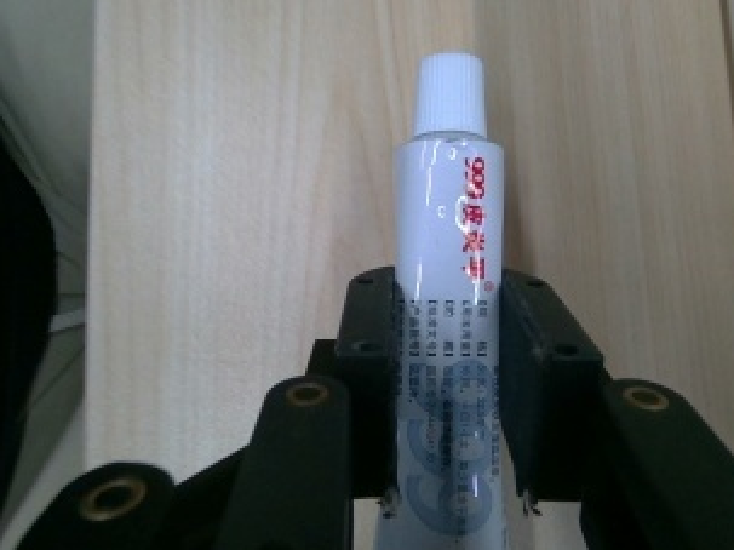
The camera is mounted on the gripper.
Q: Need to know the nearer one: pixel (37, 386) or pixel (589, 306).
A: Pixel (589, 306).
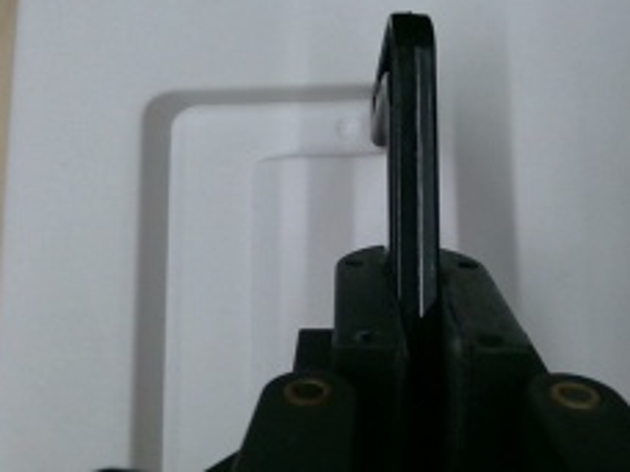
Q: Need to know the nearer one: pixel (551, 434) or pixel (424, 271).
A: Pixel (551, 434).
